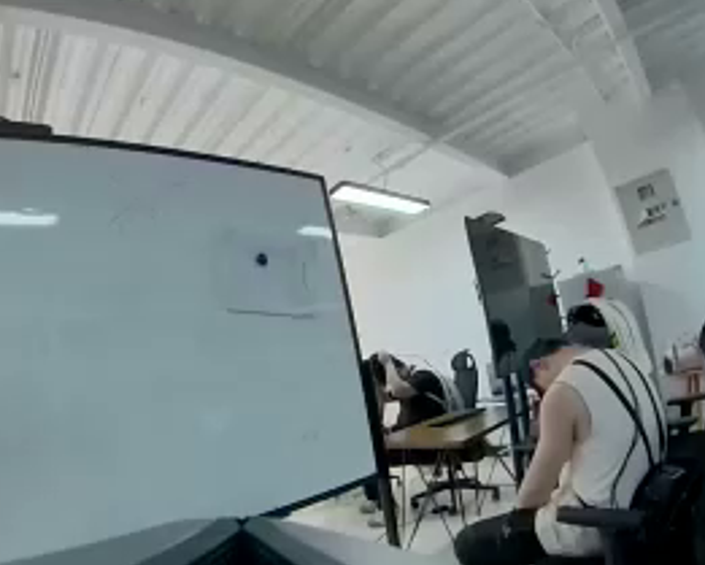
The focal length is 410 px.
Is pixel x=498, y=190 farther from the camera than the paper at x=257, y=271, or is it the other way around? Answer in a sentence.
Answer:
Ranking pixel x=498, y=190 and the paper at x=257, y=271 by depth, the farther comes out as pixel x=498, y=190.
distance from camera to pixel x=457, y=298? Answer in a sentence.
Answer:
As far as I can tell, pixel x=457, y=298 is 3.96 m from the camera.
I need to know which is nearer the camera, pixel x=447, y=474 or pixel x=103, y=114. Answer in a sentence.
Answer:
Weighing pixel x=447, y=474 against pixel x=103, y=114 for camera distance, the nearer is pixel x=103, y=114.
